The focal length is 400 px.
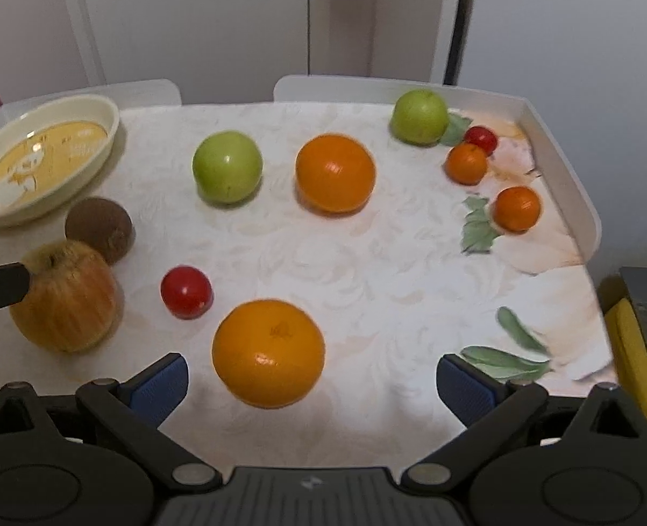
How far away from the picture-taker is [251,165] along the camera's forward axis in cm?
28.7

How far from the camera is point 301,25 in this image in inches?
42.86

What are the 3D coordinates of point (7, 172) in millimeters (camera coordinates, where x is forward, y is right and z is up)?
(332, -347, 101)

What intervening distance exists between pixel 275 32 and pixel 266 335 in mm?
1200

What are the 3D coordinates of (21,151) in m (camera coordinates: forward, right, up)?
(0.354, -0.348, 0.130)

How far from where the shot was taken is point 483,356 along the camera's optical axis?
0.233m

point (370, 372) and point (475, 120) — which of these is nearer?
point (370, 372)

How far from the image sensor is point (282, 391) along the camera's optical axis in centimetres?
19.1

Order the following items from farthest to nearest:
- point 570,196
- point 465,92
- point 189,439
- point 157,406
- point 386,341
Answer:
point 465,92
point 570,196
point 386,341
point 189,439
point 157,406

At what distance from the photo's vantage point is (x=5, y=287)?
0.446ft

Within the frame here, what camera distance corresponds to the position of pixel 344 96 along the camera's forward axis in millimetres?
390

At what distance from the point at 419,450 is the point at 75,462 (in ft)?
0.613

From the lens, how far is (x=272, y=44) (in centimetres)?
114.4

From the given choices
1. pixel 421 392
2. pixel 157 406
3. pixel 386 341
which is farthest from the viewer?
pixel 386 341

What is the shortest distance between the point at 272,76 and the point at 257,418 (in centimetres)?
126.3

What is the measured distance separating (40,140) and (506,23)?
561mm

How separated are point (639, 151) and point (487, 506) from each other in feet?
2.319

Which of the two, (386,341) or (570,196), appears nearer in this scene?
(386,341)

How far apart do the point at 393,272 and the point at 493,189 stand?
0.140 metres

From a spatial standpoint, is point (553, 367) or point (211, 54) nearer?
point (553, 367)

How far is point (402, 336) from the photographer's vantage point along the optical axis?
9.51 inches

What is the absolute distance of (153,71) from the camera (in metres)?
1.204

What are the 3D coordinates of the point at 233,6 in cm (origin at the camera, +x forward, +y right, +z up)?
(103.5, -27.2, 79.5)
